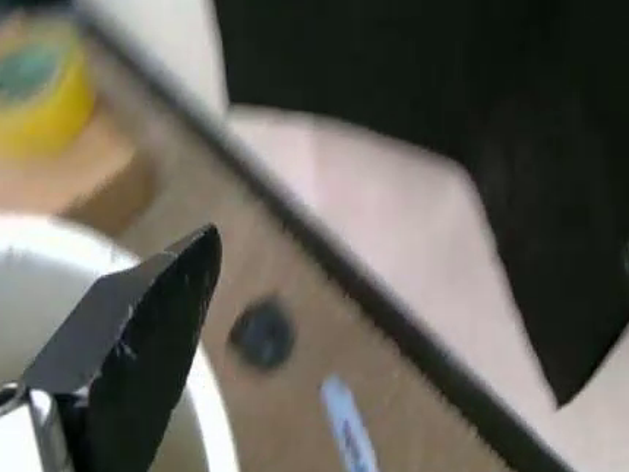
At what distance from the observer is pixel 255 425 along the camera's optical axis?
1.704ft

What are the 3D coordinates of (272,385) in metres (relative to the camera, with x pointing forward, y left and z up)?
(0.536, 0.044, -0.124)

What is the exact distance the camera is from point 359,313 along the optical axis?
1.836 ft

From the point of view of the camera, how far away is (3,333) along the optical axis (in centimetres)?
29.2

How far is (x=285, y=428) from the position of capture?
20.32 inches

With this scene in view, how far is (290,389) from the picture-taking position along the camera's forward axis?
53.4 centimetres

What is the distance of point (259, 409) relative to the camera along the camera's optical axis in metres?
0.53

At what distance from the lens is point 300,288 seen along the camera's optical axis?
580mm

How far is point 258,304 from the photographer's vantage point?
57.6 centimetres

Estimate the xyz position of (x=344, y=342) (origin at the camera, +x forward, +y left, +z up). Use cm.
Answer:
(54.9, -3.6, -9.2)

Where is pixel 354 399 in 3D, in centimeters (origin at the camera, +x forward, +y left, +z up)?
(52.1, -4.6, -13.5)

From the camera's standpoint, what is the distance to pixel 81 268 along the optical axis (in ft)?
0.87
